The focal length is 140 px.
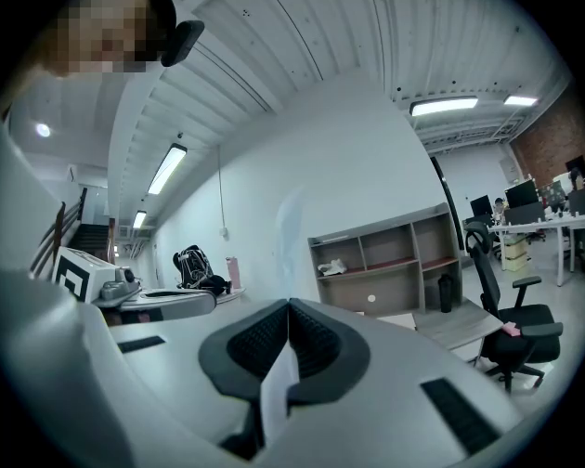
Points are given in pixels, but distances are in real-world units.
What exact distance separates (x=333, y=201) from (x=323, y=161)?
1.134 feet

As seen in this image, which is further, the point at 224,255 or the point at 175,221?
the point at 175,221

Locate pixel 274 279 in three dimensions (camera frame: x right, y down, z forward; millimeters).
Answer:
(-162, 412, 1216)

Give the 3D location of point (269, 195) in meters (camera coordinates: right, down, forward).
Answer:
(-0.208, -0.353, 1.247)

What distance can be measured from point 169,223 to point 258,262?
110.01 inches

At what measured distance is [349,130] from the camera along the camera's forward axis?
0.910 meters

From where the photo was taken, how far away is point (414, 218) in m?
0.675

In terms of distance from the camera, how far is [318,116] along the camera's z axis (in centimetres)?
102.9

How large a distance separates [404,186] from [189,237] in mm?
2732

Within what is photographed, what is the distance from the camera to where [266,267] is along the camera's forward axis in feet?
4.116

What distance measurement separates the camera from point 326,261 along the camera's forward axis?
0.991 m

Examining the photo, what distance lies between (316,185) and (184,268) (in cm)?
139.2

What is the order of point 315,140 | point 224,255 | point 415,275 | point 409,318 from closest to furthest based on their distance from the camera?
point 409,318 → point 415,275 → point 315,140 → point 224,255

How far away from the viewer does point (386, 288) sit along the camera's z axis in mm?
793

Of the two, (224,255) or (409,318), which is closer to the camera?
(409,318)

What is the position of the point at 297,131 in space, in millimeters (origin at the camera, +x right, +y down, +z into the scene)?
(47, -944, 1120)

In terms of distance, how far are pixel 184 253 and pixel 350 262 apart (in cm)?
142.4

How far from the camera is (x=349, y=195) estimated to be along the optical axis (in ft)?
3.045

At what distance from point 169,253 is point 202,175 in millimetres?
2047

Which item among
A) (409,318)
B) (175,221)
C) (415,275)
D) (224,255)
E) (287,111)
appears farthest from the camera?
(175,221)

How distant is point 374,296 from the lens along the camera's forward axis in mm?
826

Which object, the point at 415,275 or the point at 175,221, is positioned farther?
the point at 175,221

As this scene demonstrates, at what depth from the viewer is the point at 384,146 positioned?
2.618 feet
